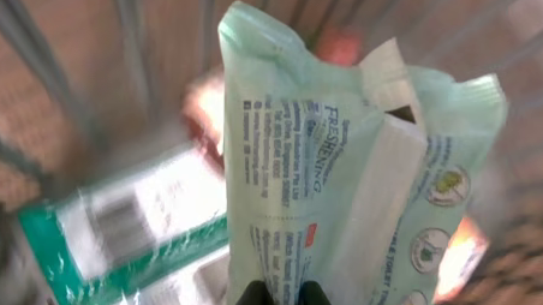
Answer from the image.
- Could you check which is nearer to the camera, pixel (x=133, y=47) or pixel (x=141, y=155)?
- Pixel (x=133, y=47).
- I'm wondering how far pixel (x=536, y=48) is from pixel (x=28, y=81). A rough figure will do.
- 293 millimetres.
- Which object, pixel (x=28, y=81) or pixel (x=177, y=295), has more distance to the camera?
- Pixel (x=177, y=295).
